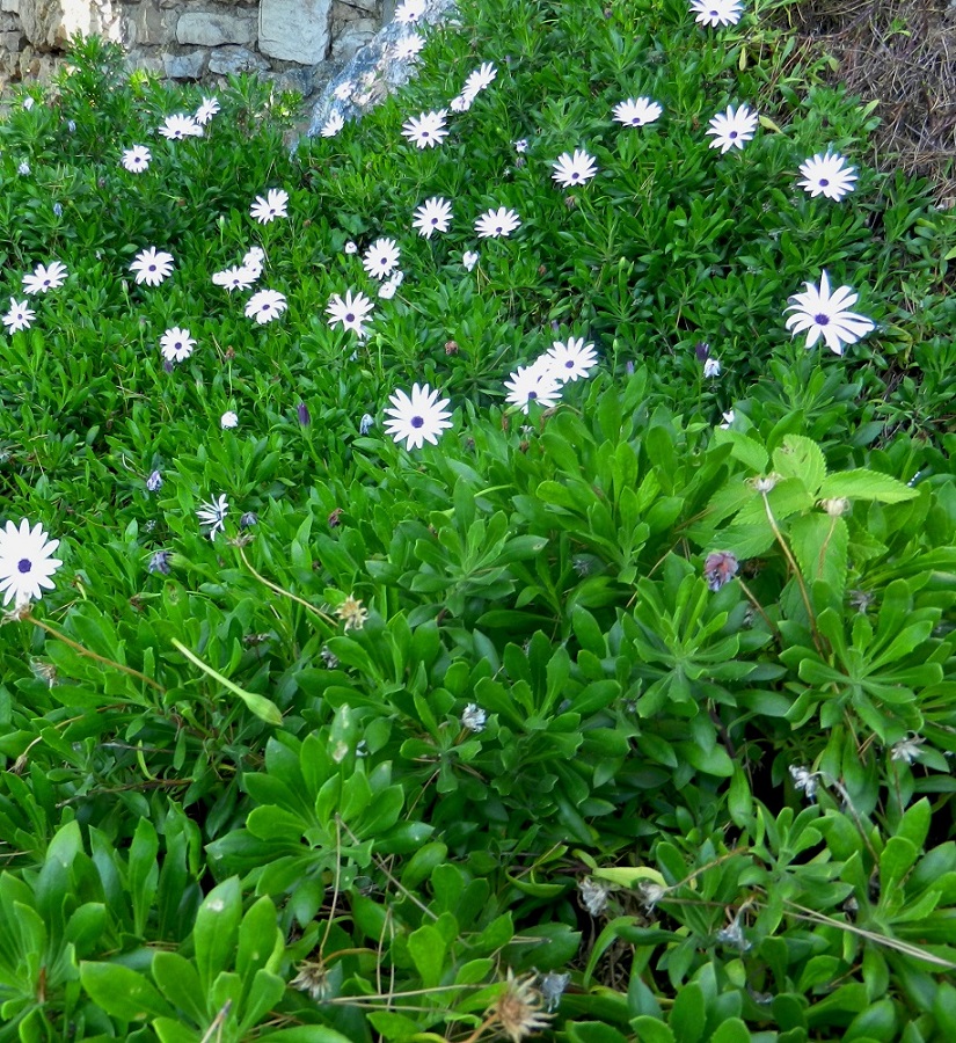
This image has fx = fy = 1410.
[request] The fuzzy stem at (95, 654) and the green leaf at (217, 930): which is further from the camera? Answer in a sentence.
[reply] Given the fuzzy stem at (95, 654) and the green leaf at (217, 930), the farther one from the lens is the fuzzy stem.
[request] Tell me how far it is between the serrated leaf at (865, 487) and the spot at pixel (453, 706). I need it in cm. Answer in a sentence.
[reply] Going straight from the serrated leaf at (865, 487) to the spot at pixel (453, 706) covers 30.8 centimeters.
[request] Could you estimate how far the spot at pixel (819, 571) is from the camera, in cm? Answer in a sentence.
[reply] The z-distance from the camera to the spot at pixel (819, 571) is 89.3 centimeters.
